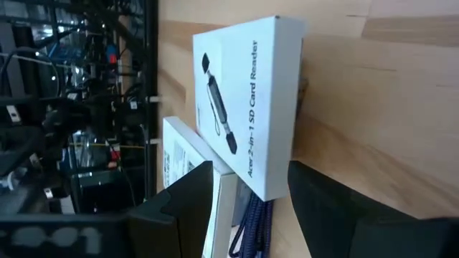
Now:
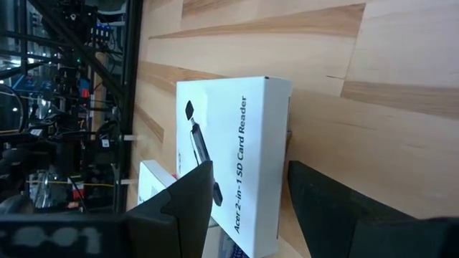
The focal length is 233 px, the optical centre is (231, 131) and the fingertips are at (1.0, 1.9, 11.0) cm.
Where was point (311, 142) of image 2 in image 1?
[328, 89]
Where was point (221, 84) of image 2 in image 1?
[233, 31]
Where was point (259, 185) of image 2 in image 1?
[270, 133]
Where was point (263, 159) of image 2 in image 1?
[274, 104]
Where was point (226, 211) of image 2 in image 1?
[241, 158]
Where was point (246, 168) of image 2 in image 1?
[258, 114]
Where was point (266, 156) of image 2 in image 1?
[277, 102]
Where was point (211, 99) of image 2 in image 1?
[224, 49]
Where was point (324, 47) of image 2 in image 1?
out of view
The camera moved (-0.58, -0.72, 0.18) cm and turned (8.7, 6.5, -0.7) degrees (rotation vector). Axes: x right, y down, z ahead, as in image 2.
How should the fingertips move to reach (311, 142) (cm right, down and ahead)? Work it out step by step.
In image 1: (328, 89)
Lens distortion: small
Without the rotation = (328, 89) rotated by (-8.7, -6.5, 0.7) degrees = (297, 127)
Parallax in y = 127 - 142 = -15 px
Pixels from centre = 127 - 131 = -4 px
Depth = (focal length * move down - pixels from centre * move ahead) / parallax = (233 * (-0.72) - (-4) * 0.18) / (-15) = (-167.76 - (-0.72)) / (-15) = -167.04 / (-15) = 11.1 cm
Right of the camera = (x - centre x) * depth / focal length = (311 - 231) * 11.1 / 233 = 3.8 cm
Down from the camera = (y - centre y) * depth / focal length = (142 - 131) * 11.1 / 233 = 0.5 cm
Offset = (right, down, depth) - fingertips = (3.8, 0.5, 11.1) - (1.0, 1.9, 11.0) = (2.8, -1.4, 0.1) cm
Between the fingers? maybe
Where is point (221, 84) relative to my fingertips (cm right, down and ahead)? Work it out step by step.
In image 1: (233, 31)
Lens distortion: small
Without the rotation = (233, 31) rotated by (-8.7, -6.5, 0.7) degrees = (208, 70)
Parallax in y = 70 - 84 = -14 px
Pixels from centre = 70 - 131 = -61 px
Depth = (focal length * move down - pixels from centre * move ahead) / parallax = (233 * (-0.72) - (-61) * 0.18) / (-14) = (-167.76 - (-10.98)) / (-14) = -156.78 / (-14) = 11.2 cm
Right of the camera = (x - centre x) * depth / focal length = (221 - 231) * 11.2 / 233 = -0.5 cm
Down from the camera = (y - centre y) * depth / focal length = (84 - 131) * 11.2 / 233 = -2.3 cm
Offset = (right, down, depth) - fingertips = (-0.5, -2.3, 11.2) - (1.0, 1.9, 11.0) = (-1.5, -4.2, 0.2) cm
Between the fingers? no
